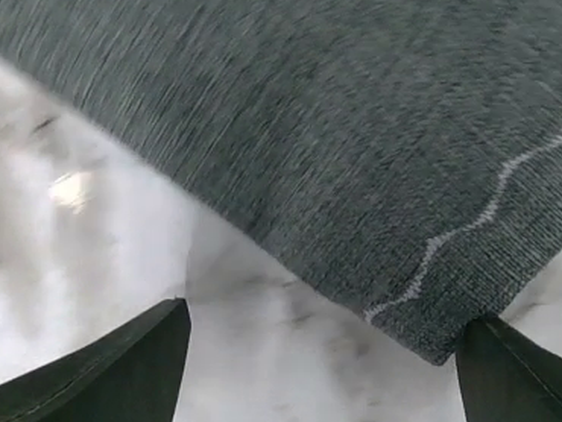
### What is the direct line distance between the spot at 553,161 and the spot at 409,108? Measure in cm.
3.3 cm

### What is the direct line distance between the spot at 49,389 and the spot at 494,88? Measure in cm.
9.8 cm

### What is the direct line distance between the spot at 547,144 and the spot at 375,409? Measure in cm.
8.8 cm

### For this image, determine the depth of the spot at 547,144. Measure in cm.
12.1 cm

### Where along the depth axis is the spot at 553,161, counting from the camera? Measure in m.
0.122 m

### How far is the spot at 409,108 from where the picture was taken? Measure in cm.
12.5 cm

